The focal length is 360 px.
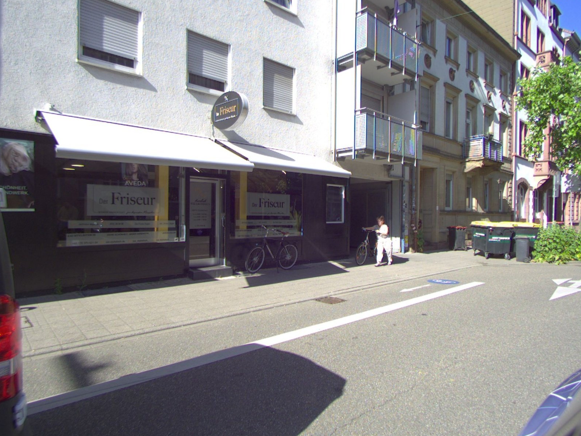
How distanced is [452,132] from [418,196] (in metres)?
4.83

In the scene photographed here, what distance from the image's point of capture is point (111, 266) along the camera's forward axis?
23.2 ft

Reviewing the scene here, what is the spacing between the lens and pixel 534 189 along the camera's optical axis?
2576 cm

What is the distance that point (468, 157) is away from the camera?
1784 cm

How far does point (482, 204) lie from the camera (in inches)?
779

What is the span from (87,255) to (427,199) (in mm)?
14194

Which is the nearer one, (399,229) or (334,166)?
(334,166)

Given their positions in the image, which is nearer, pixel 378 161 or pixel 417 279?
pixel 417 279

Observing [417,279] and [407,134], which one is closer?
[417,279]

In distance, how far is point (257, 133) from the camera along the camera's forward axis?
9.58 metres

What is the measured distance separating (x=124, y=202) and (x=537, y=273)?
1079 centimetres

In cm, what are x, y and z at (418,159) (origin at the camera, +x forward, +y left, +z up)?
(1517, -522, 232)

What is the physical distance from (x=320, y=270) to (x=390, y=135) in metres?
4.73

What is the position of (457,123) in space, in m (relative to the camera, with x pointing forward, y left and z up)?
(17.80, -7.91, 4.36)

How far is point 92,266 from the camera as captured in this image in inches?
269

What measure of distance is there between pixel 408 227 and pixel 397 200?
3.85 ft

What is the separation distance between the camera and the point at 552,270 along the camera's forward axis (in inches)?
436

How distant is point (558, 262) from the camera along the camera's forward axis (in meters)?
13.4

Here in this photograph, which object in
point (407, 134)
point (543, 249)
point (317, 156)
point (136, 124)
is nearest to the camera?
point (136, 124)

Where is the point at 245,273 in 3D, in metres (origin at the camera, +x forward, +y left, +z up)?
(8.93, 1.12, -1.31)

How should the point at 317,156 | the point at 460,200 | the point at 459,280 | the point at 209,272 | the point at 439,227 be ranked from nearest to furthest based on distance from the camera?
the point at 209,272 < the point at 459,280 < the point at 317,156 < the point at 439,227 < the point at 460,200

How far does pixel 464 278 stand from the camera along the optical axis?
9658 millimetres

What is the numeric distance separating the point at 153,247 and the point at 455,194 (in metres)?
15.0
